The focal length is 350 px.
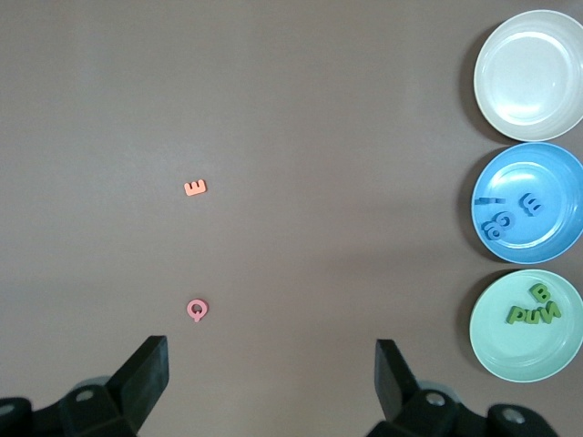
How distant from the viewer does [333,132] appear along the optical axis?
1.877ft

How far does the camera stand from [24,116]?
0.559 metres

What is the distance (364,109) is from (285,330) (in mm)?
391

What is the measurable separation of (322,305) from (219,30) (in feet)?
1.565

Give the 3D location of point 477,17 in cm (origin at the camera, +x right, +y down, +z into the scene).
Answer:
(29.2, -32.6, 55.8)

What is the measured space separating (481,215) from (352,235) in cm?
21.6

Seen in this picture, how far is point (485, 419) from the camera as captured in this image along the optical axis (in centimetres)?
10.1

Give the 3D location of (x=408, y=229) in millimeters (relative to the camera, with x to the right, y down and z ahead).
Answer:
(192, 13, 592)

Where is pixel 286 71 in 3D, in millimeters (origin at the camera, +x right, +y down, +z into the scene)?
(-13, -240, 560)

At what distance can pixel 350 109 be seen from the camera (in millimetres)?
569

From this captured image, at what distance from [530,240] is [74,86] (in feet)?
2.586

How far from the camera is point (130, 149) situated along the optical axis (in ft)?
1.864

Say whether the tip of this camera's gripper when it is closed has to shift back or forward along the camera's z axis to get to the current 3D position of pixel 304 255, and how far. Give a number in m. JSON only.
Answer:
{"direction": "forward", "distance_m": 0.429}

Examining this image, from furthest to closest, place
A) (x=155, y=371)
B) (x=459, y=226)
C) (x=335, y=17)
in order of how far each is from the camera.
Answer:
(x=459, y=226) → (x=335, y=17) → (x=155, y=371)

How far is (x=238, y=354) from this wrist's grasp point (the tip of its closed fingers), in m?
0.483

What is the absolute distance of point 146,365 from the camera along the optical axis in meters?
0.130

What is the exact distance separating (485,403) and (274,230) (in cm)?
49.0

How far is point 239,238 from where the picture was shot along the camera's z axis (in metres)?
0.588

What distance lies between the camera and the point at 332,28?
55.5 centimetres

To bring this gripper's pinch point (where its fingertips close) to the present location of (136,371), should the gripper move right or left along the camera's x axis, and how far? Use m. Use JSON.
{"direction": "left", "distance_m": 0.045}

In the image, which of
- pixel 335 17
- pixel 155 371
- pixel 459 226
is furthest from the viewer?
pixel 459 226

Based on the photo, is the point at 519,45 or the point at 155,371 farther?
the point at 519,45

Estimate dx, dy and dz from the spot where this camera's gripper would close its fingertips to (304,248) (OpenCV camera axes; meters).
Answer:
(0.028, -0.018, 0.428)

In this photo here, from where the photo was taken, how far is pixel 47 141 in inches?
22.19

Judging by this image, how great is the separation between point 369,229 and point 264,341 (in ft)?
0.861
